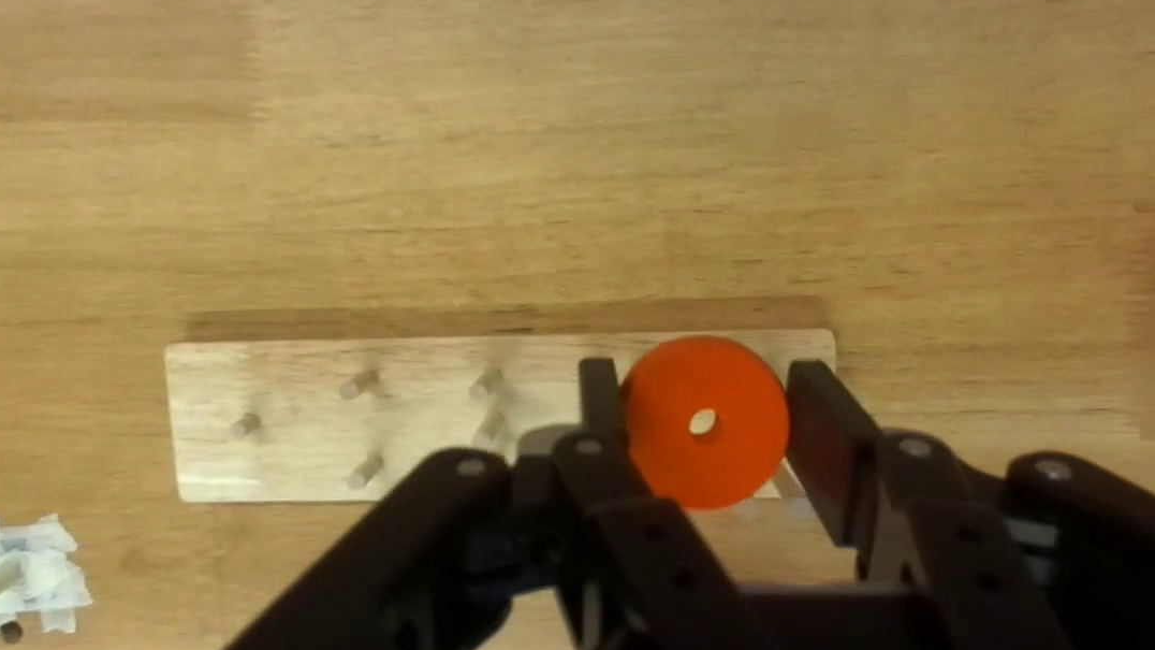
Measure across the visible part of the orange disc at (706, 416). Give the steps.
Actual size ~ 3.5 cm
Edges: (697, 336), (718, 507)
Size in the image = sqrt((718 - 697)**2 + (507 - 336)**2) = 172 px
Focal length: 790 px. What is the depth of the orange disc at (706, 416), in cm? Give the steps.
Depth = focal length * actual size / size in the image = 790 * 3.5 / 172 = 16.1 cm
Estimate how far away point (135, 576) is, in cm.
28.1
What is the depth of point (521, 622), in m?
0.274
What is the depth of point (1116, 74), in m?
0.240
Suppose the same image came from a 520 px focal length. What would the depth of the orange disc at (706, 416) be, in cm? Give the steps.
Depth = focal length * actual size / size in the image = 520 * 3.5 / 172 = 10.6 cm
